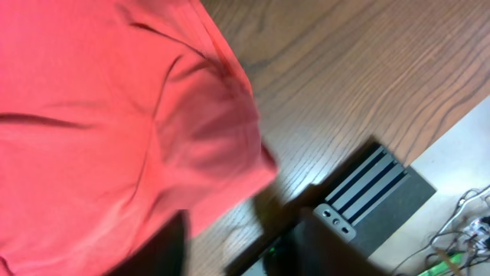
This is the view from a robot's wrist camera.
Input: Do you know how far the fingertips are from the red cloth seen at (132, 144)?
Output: 11.5 in.
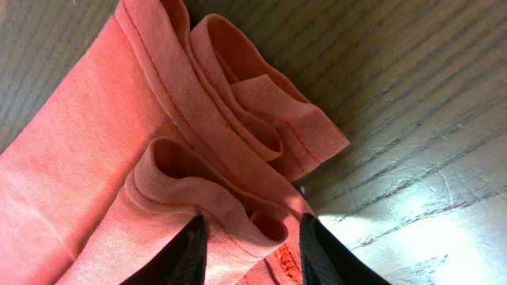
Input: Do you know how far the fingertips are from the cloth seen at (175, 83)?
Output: 2.3 in.
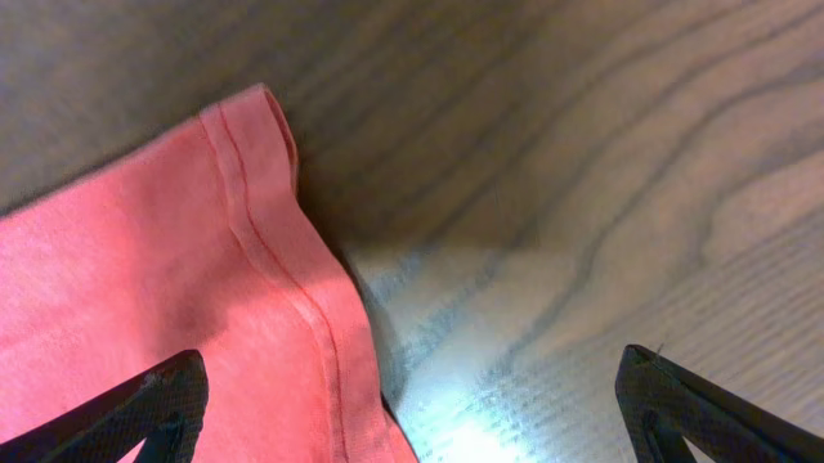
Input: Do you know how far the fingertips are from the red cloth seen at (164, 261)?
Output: 3.1 in.
